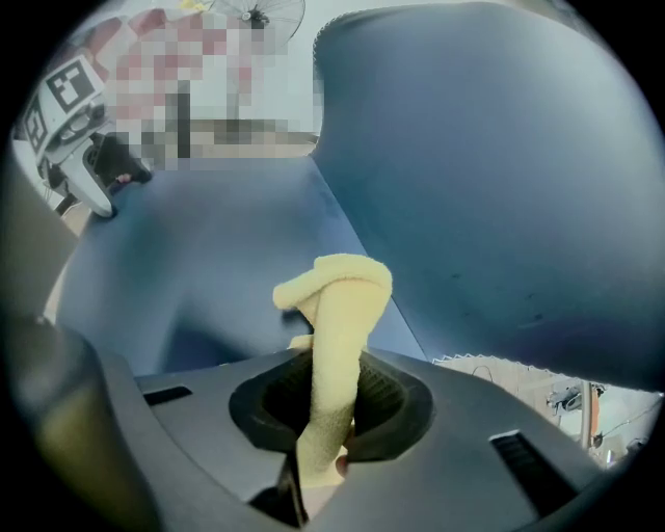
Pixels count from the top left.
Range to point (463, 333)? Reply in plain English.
It's roughly 100 mm from the lens.
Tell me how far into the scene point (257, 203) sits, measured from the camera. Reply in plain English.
About 177 mm.
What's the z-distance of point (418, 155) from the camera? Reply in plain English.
It's about 106 mm away.
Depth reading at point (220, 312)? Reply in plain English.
That's 109 mm.
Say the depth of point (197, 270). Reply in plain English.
116 mm.
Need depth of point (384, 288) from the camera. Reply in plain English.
97 mm from the camera.
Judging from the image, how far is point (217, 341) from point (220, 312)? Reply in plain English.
I'd say 23 mm.
